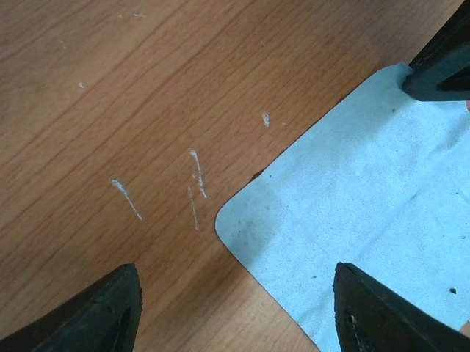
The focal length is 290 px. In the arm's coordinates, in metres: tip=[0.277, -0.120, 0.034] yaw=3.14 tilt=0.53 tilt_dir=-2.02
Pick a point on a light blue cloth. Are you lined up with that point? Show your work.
Light blue cloth: pixel (369, 191)
Where the gripper would land: (221, 261)
Offset right in the picture ≈ 0.074 m
Offset up in the picture ≈ 0.029 m
Picture right, in the arm's axes = (cos(yaw), sin(yaw)) = (cos(3.14), sin(3.14)) = (-1.000, 0.002)
Picture up, in the arm's axes = (-sin(yaw), cos(yaw)) = (-0.002, -1.000)
Move = offset right · picture right + offset up · picture up = 0.074 · (-1.000, 0.002) + 0.029 · (-0.002, -1.000) = (-0.074, -0.029) m
Target = tip + move = (0.277, -0.120) + (-0.074, -0.029) = (0.203, -0.149) m
Length of the move = √((-0.074)² + (-0.029)²) = 0.079 m
Lined up (within 0.02 m)? 0.079 ≥ 0.02, so no
